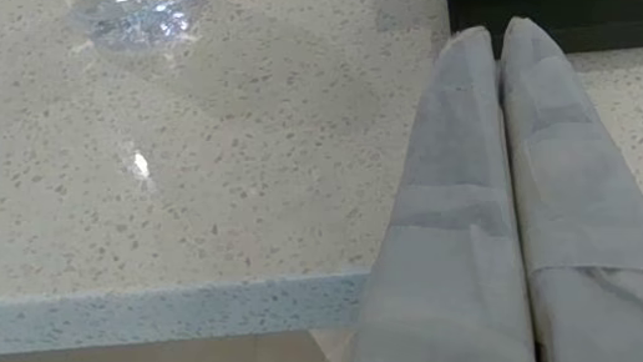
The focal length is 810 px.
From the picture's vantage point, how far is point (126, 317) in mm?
344

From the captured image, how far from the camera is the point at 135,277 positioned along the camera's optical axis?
1.102 feet

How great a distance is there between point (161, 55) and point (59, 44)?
60mm

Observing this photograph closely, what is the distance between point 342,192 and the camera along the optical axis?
0.342m

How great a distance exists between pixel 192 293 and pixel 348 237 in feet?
0.209

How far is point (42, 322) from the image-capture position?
0.350 m

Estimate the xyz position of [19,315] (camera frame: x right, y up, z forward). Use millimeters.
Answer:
(-117, -52, 346)

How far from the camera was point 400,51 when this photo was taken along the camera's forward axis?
39.2cm

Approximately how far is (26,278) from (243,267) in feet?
0.290

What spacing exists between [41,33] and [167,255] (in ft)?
0.577

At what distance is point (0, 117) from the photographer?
1.348 ft

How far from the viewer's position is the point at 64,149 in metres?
0.389

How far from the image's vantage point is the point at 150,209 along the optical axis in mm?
357

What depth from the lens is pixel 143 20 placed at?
16.06 inches

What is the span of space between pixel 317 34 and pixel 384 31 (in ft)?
0.112

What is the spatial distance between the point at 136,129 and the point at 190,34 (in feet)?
0.214

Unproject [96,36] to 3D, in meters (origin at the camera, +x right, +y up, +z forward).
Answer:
(-0.111, 0.074, 0.423)

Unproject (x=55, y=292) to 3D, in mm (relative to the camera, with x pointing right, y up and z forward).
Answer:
(-102, -42, 339)
